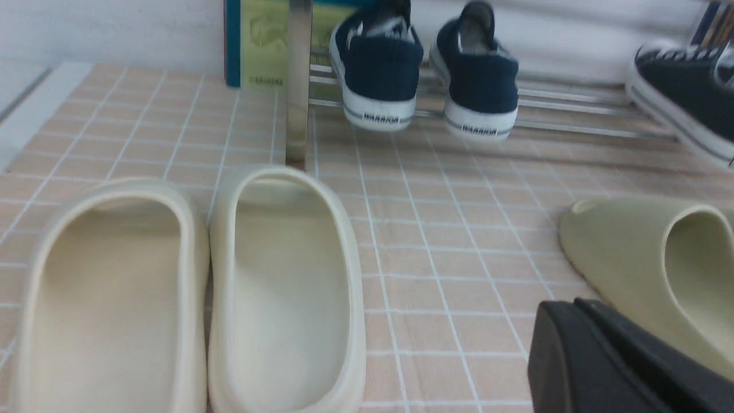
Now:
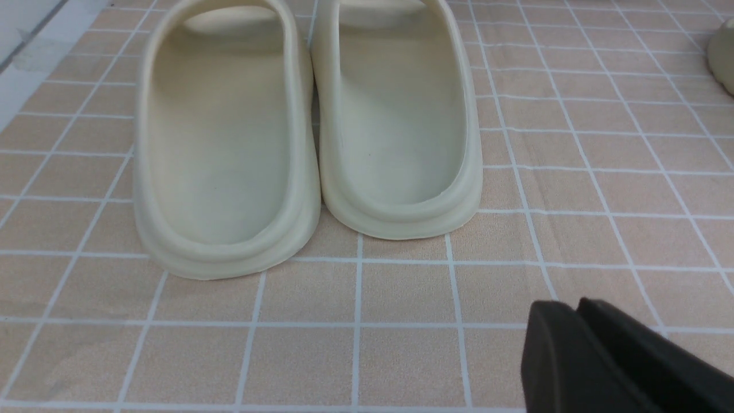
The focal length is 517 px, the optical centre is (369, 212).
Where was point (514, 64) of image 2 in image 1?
[398, 241]
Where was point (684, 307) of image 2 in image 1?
out of view
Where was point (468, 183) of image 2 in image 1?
[349, 382]
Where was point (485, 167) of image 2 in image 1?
[369, 354]
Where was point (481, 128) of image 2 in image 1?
[368, 310]
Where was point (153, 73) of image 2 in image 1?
[42, 278]
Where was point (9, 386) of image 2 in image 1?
out of view
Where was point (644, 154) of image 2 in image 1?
[508, 335]
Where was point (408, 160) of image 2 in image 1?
[295, 356]
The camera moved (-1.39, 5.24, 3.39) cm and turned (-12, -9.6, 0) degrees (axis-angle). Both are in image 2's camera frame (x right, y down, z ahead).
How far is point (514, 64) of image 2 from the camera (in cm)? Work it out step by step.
In image 1: (398, 241)
Lens distortion: small
Corrected for the turn = (398, 241) rotated by (12, 9.6, 0) degrees = (488, 131)
Disparity in y = 131 - 64 = 67 px
Pixels from centre = 131 - 212 = -81 px
Depth = (focal length * move down - pixels from centre * move ahead) / disparity = (517 * 5.24 - (-81) * 3.39) / 67 = (2709.08 - (-274.59)) / 67 = 2983.67 / 67 = 44.5 cm
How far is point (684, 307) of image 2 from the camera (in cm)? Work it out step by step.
In image 1: out of view, so can't triangulate
Depth ~ 26.4 cm
